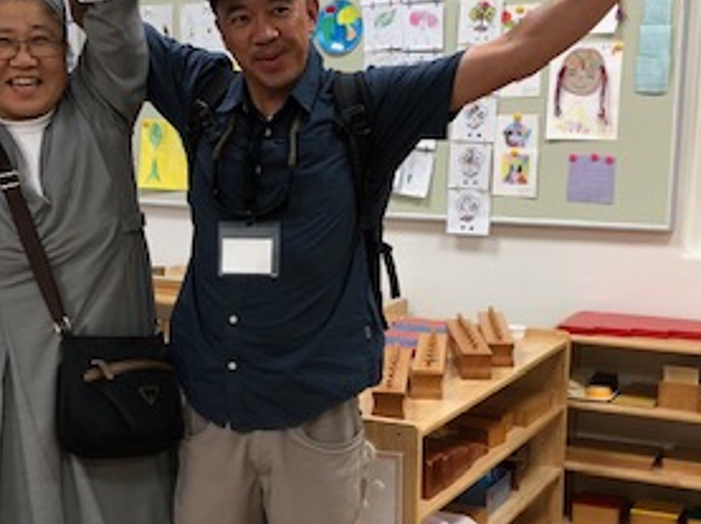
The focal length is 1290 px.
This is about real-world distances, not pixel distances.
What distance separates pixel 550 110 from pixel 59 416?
2448 mm

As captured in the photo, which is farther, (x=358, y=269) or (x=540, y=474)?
(x=540, y=474)

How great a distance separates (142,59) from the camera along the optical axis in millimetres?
2352

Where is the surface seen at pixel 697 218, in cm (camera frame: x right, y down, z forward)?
(109, -13, 422)

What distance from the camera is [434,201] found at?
4511mm

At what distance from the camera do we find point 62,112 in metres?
2.34

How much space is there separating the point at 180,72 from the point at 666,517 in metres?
2.43

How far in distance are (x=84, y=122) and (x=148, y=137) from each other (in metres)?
2.63

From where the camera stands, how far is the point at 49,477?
2320 mm

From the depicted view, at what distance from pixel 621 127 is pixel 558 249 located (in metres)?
0.45

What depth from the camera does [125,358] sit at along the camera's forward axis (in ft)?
7.58

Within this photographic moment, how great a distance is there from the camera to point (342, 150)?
2275mm

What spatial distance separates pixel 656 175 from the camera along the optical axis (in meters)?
4.20

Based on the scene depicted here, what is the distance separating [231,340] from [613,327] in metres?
2.03

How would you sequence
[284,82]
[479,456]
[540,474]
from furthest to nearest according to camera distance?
[540,474]
[479,456]
[284,82]

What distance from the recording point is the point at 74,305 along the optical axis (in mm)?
2322

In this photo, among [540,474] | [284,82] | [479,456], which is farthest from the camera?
[540,474]

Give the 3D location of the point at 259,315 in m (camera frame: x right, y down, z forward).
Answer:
(-0.16, 0.09, 2.26)

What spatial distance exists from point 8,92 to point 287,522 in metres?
0.93

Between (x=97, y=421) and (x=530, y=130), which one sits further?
(x=530, y=130)

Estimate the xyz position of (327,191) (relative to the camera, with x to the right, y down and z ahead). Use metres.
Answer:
(-0.04, -0.12, 2.26)

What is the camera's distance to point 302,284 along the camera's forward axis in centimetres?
225

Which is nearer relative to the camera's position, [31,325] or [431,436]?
[31,325]
